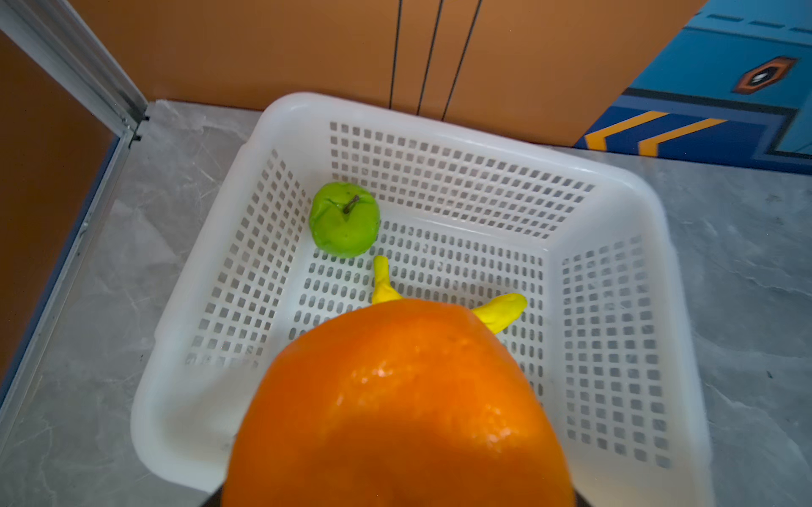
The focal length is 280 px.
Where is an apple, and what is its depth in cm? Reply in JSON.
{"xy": [343, 220], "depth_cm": 25.0}
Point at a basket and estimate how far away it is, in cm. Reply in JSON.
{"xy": [438, 132], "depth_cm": 24.7}
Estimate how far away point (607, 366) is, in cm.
24.1
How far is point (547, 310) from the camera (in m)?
0.31
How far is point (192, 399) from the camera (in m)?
0.18
